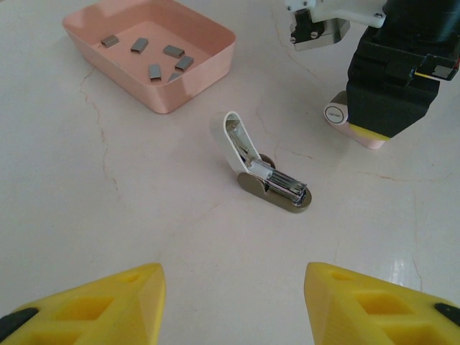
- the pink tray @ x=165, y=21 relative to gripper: 9.4 cm to the left / 9.1 cm up / 36.9 cm forward.
